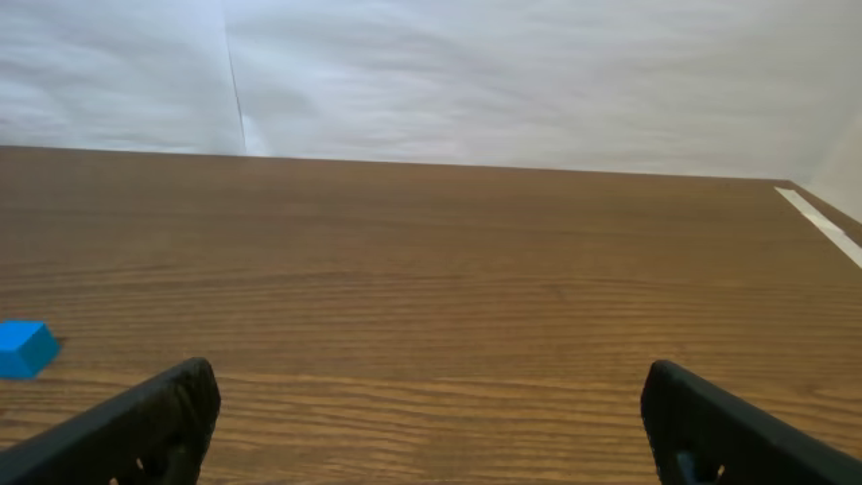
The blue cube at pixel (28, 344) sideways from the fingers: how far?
My estimate is 10.5 in to the left.

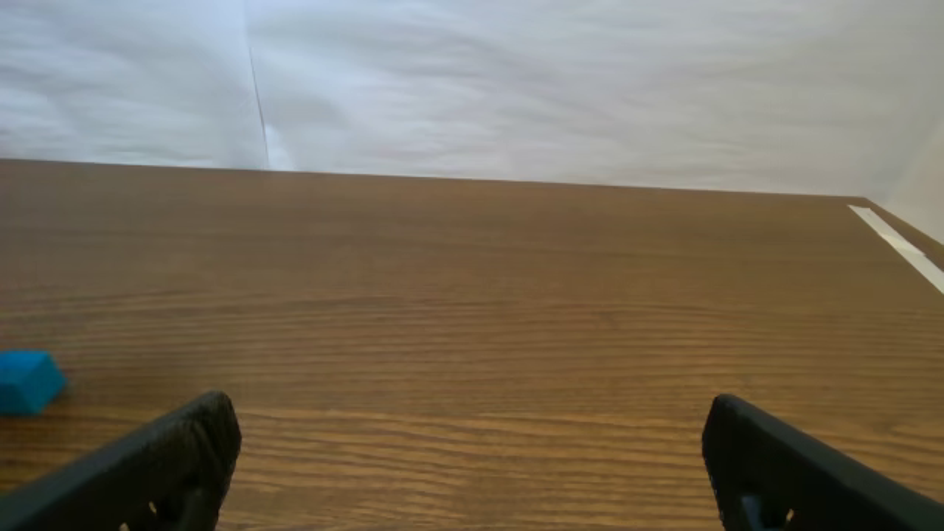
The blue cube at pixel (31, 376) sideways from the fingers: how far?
My estimate is 10.5 in to the left.

